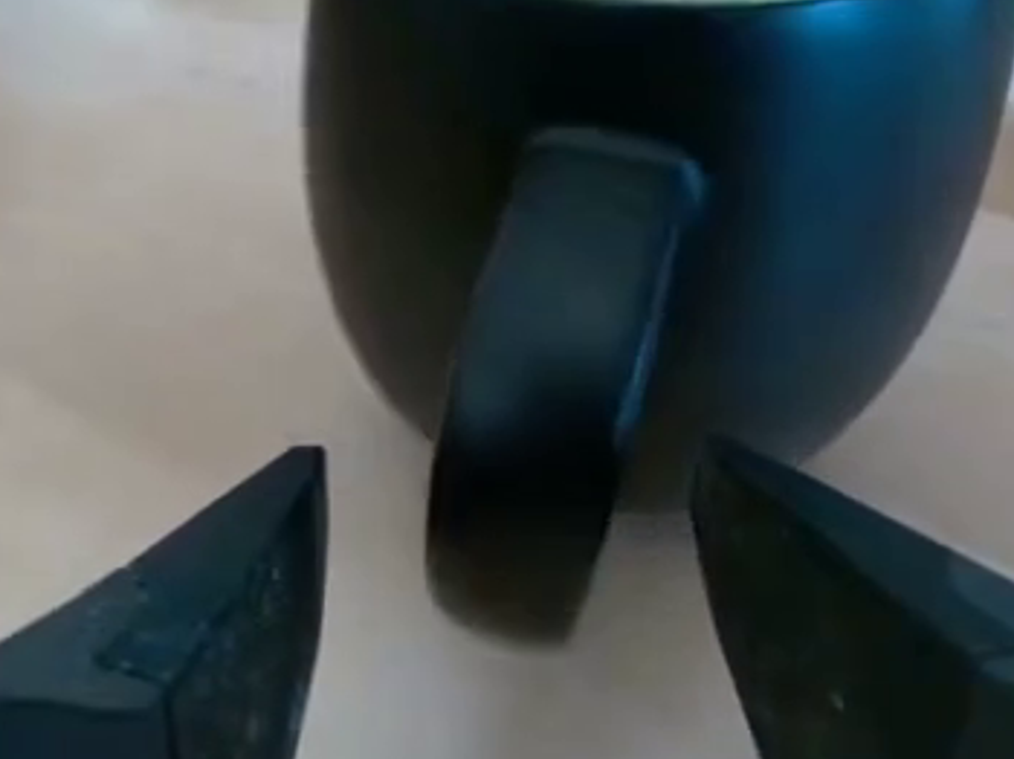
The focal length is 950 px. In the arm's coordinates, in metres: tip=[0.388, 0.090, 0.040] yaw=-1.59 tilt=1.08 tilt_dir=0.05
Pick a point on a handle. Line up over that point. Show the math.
Handle: pixel (563, 320)
Going straight down, the gripper lands at: (517, 484)
Gap right in the image ≈ 0.006 m
Gap up in the image ≈ 0.002 m
Image right, in the arm's axes = (cos(yaw), sin(yaw)) = (cos(-1.59), sin(-1.59)) = (-0.019, -1.000)
Image up, in the arm's axes = (-sin(yaw), cos(yaw)) = (1.000, -0.019)
Move = gap right × image right + gap up × image up = 0.006 × (-0.019, -1.000) + 0.002 × (1.000, -0.019) = (0.002, -0.006) m
Target = tip + move = (0.388, 0.090) + (0.002, -0.006) = (0.390, 0.084) m
Distance to move = √(0.002² + (-0.006)²) = 0.006 m
Already lined up (within 0.02 m)? 0.006 < 0.02, so yes
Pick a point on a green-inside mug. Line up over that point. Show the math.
Green-inside mug: pixel (667, 4)
Going straight down, the gripper lands at: (517, 484)
Gap right in the image ≈ 0.018 m
Gap up in the image ≈ 0.026 m
Image right, in the arm's axes = (cos(yaw), sin(yaw)) = (cos(-1.59), sin(-1.59)) = (-0.019, -1.000)
Image up, in the arm's axes = (-sin(yaw), cos(yaw)) = (1.000, -0.019)
Move = gap right × image right + gap up × image up = 0.018 × (-0.019, -1.000) + 0.026 × (1.000, -0.019) = (0.026, -0.018) m
Target = tip + move = (0.388, 0.090) + (0.026, -0.018) = (0.414, 0.072) m
Distance to move = √(0.026² + (-0.018)²) = 0.032 m
Already lined up (within 0.02 m)? 0.032 ≥ 0.02, so no
